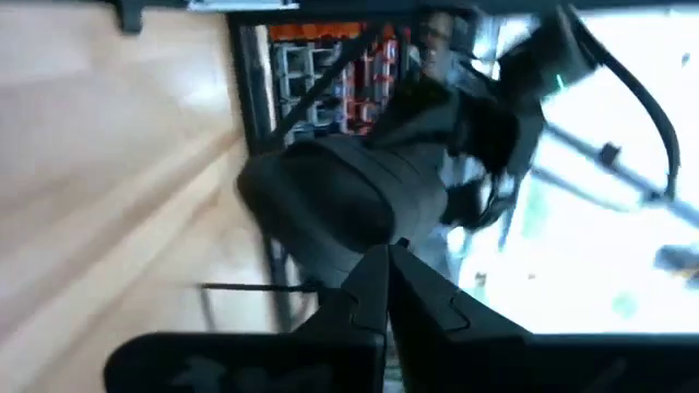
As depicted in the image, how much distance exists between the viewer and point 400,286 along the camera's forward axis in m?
0.082

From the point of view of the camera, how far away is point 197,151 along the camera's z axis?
1.366 ft

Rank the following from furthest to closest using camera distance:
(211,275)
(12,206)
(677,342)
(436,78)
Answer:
(211,275) → (436,78) → (12,206) → (677,342)

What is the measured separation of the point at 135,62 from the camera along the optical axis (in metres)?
0.308

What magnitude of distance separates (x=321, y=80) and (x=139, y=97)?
0.869ft

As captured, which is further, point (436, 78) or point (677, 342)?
point (436, 78)

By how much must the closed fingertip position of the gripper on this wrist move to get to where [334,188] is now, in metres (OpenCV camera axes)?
(-0.021, -0.024, 0.113)

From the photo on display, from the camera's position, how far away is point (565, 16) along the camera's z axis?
28.7 centimetres

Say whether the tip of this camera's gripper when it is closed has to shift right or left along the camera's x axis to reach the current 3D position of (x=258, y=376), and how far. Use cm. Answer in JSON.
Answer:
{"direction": "left", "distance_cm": 2.0}

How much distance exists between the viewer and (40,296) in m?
0.225

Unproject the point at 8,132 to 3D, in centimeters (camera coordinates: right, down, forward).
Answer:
(-20.0, -3.8, 20.3)

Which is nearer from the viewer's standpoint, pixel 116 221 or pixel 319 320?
pixel 319 320

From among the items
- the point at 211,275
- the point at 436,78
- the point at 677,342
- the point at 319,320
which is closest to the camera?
the point at 677,342

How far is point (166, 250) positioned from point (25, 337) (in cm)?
14.9

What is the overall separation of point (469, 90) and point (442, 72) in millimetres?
27

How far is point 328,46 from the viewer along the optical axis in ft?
5.965

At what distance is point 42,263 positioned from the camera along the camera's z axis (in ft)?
0.741

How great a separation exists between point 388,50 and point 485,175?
1788 millimetres

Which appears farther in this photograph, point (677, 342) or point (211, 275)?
point (211, 275)

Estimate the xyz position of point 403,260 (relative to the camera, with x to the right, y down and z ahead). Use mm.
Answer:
(13, 16, 90)

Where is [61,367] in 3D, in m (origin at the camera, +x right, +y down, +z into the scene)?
(-0.201, 0.118, 0.241)

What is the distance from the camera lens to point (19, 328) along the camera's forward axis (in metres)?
0.213

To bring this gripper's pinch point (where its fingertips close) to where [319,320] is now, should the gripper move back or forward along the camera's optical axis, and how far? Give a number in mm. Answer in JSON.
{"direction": "back", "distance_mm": 49}

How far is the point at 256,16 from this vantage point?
475 mm

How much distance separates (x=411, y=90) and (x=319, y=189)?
0.118 m

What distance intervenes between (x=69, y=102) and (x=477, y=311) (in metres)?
0.296

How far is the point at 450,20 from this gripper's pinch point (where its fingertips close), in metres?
0.231
